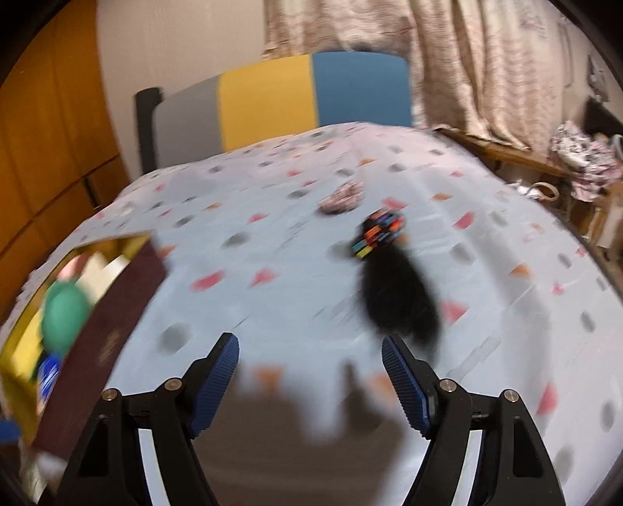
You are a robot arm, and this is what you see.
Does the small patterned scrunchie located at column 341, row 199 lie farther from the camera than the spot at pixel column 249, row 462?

Yes.

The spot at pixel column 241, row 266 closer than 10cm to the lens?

No.

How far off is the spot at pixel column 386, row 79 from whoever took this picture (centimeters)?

Looks like 65.7cm.

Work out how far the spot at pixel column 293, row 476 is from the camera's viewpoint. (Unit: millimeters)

Roughly 105mm.

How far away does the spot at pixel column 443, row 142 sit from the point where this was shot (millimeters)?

It's 621mm away.

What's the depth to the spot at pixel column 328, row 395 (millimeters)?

148mm.

